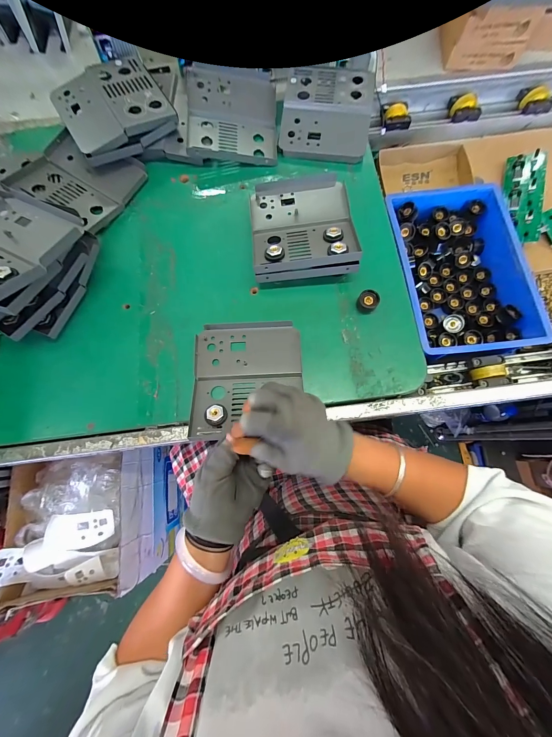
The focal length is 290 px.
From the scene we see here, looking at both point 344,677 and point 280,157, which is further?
point 280,157

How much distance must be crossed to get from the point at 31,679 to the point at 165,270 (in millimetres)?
1473

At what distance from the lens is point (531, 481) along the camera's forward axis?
0.955 m

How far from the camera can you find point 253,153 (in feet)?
1.732

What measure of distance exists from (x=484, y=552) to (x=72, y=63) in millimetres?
1116

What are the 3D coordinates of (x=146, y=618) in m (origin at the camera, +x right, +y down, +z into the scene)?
(-0.132, 0.256, 0.296)

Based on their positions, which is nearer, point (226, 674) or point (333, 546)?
point (226, 674)

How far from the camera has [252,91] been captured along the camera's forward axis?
53.6 centimetres

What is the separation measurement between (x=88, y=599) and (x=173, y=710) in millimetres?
1165

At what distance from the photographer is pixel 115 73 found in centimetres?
50.3

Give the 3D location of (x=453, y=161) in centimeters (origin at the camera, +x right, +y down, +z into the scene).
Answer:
(36.6, -42.6, 59.7)

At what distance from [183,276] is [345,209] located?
0.286 m

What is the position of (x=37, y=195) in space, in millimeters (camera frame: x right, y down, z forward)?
(-406, -294, 492)

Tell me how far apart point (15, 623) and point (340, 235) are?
132.4cm

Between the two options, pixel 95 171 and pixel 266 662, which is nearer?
pixel 266 662

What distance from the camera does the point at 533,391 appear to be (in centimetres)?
42.5

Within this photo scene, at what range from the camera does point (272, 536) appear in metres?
0.357

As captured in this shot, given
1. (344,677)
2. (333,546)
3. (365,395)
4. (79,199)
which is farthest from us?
(79,199)

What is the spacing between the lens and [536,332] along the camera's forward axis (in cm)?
45.5

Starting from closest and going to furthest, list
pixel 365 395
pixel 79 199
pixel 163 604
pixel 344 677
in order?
pixel 344 677, pixel 163 604, pixel 365 395, pixel 79 199

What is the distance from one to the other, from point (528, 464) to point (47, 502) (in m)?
1.386

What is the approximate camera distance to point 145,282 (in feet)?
1.570

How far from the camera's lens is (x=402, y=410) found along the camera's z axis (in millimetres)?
419
